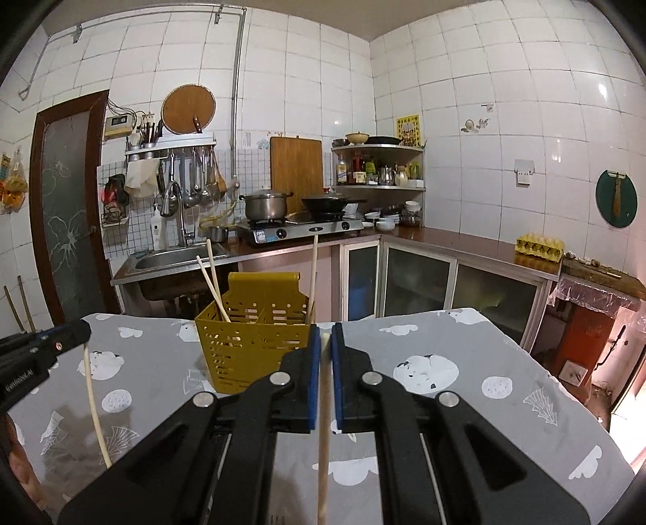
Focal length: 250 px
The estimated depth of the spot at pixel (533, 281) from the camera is 0.80 metres.
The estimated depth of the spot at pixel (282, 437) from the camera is 0.25 metres.
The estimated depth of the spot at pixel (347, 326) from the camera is 0.50 metres.
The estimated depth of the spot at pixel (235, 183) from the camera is 1.46 metres.
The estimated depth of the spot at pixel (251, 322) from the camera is 0.36 metres.
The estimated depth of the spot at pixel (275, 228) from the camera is 1.26 metres.
